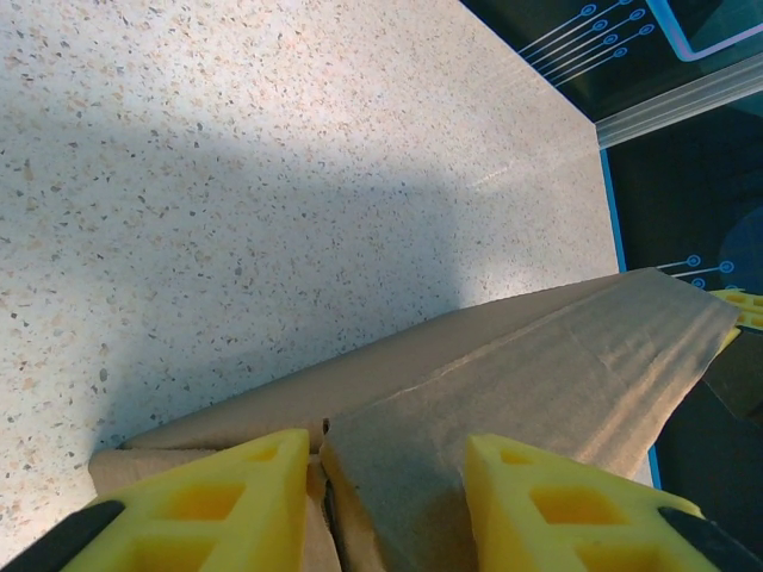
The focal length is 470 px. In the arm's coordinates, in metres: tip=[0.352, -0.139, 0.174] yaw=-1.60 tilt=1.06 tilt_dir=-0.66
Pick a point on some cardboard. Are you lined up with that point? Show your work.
Cardboard: pixel (576, 370)
Spot straight below the gripper: (372, 454)
Offset right in the picture ≈ 0.096 m
Offset up in the picture ≈ 0.026 m
Picture right, in the arm's axes = (cos(yaw), sin(yaw)) = (cos(-1.60), sin(-1.60)) = (-0.029, -1.000)
Picture up, in the arm's axes = (-sin(yaw), cos(yaw)) = (1.000, -0.029)
Move = offset right × picture right + offset up × picture up = 0.096 × (-0.029, -1.000) + 0.026 × (1.000, -0.029) = (0.023, -0.097) m
Target = tip + move = (0.352, -0.139) + (0.023, -0.097) = (0.375, -0.236) m
Distance to move = √(0.023² + (-0.097)²) = 0.100 m
Lined up (within 0.02 m)? 0.100 ≥ 0.02, so no
